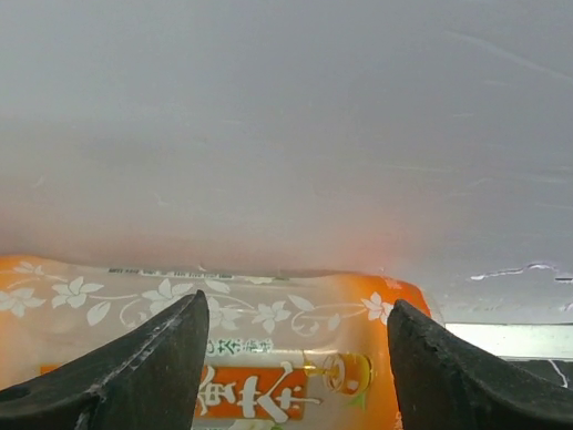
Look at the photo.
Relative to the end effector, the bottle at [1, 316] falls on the left.
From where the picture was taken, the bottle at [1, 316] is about 13.9 cm away.
